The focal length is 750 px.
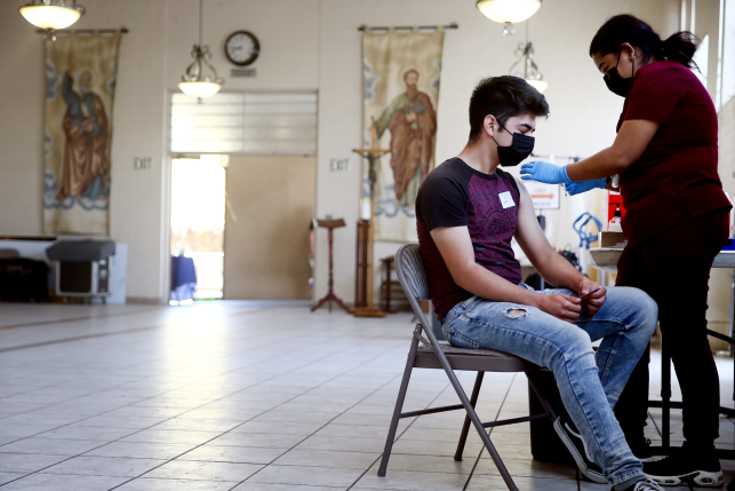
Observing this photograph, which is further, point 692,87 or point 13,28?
point 13,28

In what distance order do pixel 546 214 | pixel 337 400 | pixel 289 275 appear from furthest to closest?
pixel 289 275 > pixel 546 214 > pixel 337 400

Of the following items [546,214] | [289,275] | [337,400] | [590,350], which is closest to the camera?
[590,350]

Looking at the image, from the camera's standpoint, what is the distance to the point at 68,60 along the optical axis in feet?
32.8

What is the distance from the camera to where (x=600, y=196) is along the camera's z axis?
8.27 meters

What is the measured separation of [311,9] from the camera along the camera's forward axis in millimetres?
9555

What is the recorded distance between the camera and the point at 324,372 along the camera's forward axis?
425cm

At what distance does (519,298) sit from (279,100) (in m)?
8.16

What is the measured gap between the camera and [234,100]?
9.83 meters

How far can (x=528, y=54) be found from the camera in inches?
347

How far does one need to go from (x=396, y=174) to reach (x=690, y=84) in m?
7.42

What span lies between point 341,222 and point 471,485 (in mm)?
6870

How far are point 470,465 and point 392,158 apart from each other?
7290 millimetres

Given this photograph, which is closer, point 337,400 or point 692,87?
point 692,87

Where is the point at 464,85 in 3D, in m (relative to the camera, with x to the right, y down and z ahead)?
(1.21, -2.00, 9.30)

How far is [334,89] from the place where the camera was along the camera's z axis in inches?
376

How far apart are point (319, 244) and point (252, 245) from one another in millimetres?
1415

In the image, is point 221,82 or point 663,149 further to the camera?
point 221,82

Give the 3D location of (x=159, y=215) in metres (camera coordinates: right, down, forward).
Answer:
(-2.73, -0.39, 9.77)

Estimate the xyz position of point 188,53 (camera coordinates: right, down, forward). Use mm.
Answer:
(-2345, -2509, 9734)

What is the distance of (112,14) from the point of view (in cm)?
995

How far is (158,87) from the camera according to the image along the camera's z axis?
9805mm

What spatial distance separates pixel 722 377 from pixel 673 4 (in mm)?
5878
